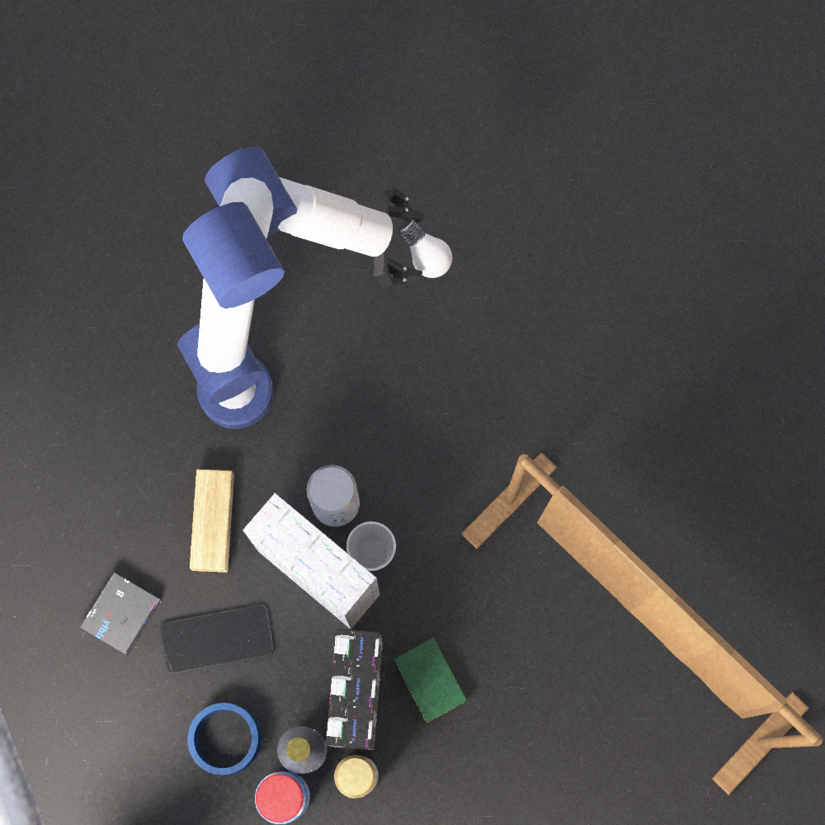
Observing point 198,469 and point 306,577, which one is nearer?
point 306,577

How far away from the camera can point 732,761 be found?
2173mm

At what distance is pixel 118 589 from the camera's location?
7.234 feet

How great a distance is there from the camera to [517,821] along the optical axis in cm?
216.8

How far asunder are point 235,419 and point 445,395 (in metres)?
0.296

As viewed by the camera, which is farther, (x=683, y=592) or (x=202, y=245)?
(x=683, y=592)

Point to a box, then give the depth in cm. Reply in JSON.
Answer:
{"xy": [120, 614], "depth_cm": 219.8}

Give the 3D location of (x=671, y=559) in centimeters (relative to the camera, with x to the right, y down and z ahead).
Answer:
(35.6, 20.3, 224.2)

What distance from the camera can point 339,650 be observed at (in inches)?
79.53

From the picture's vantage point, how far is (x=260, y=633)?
2.212 m

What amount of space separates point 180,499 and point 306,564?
309 mm

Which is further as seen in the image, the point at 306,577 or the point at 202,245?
the point at 306,577

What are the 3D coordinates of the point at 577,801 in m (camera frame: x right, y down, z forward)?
(0.220, 0.519, 2.174)

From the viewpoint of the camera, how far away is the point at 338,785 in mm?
2048

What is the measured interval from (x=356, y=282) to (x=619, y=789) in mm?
790

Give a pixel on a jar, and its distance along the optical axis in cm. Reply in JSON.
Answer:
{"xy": [282, 797], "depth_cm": 206.2}

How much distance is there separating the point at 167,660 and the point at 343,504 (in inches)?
13.03

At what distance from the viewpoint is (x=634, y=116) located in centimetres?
237.9

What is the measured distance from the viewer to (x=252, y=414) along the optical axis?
7.379 feet
